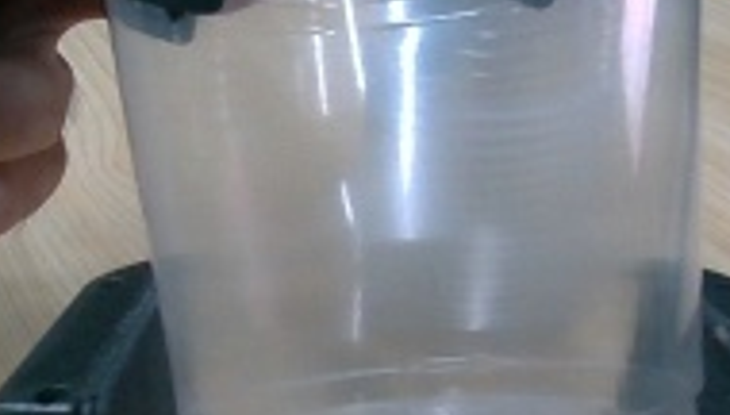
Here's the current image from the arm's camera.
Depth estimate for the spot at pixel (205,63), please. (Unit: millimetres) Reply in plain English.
The camera depth at the spot at pixel (205,63) is 73 mm.

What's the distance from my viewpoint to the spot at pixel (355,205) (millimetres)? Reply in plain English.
The camera sees the spot at pixel (355,205) at a depth of 73 mm.

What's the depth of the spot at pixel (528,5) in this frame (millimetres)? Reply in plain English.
The camera is separated from the spot at pixel (528,5) by 71 mm.

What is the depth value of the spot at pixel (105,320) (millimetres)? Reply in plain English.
The camera depth at the spot at pixel (105,320) is 88 mm.

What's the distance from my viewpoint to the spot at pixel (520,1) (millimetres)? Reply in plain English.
The spot at pixel (520,1) sits 70 mm from the camera.

